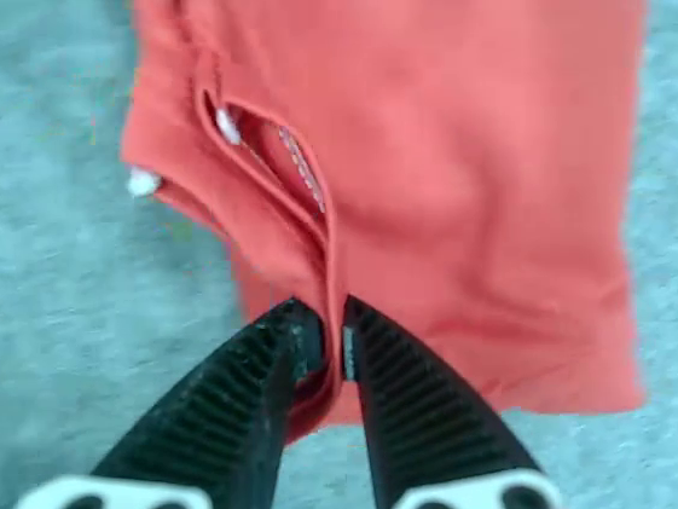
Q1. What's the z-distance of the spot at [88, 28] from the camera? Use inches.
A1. 6in

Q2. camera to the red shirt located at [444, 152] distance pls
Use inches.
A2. 7in

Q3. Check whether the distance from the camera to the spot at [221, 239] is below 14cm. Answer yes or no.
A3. no

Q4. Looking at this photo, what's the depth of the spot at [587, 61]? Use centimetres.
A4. 16cm

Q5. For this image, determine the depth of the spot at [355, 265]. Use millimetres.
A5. 181mm

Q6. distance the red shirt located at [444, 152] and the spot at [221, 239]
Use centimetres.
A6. 7cm

